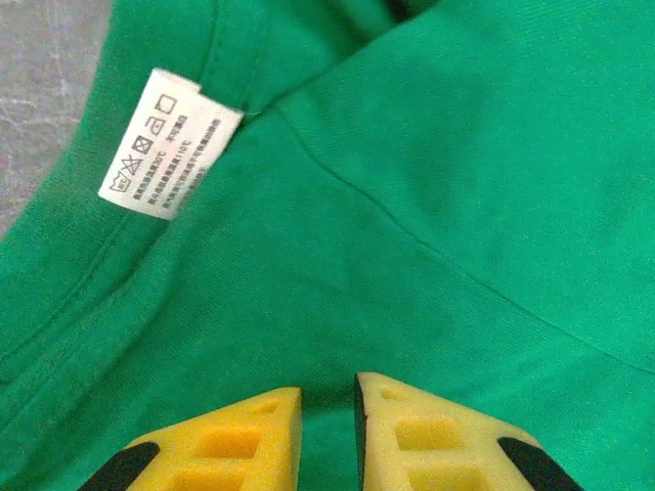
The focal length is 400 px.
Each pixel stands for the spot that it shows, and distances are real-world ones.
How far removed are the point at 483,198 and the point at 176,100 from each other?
7.2 centimetres

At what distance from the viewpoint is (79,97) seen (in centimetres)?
9.1

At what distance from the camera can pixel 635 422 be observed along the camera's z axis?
117 mm

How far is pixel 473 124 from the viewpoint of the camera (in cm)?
9.2

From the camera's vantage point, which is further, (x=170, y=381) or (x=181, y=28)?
(x=170, y=381)

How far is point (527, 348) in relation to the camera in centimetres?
10.4

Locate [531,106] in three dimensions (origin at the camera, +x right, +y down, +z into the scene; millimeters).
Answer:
(50, -33, 95)

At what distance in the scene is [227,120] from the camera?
0.088m

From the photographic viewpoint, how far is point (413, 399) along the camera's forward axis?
78 millimetres

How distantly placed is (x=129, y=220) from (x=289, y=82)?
0.160ft

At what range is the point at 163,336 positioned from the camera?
100 mm

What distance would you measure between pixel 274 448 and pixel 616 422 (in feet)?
0.357

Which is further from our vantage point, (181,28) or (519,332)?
(519,332)

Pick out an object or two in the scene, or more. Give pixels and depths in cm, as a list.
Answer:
- white care label (170, 143): 8.6 cm

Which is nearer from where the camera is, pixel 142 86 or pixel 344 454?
pixel 142 86

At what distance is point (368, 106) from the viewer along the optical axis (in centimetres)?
9.2

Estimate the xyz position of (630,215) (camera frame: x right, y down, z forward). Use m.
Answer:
(0.079, -0.008, 0.102)

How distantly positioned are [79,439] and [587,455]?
0.461 ft
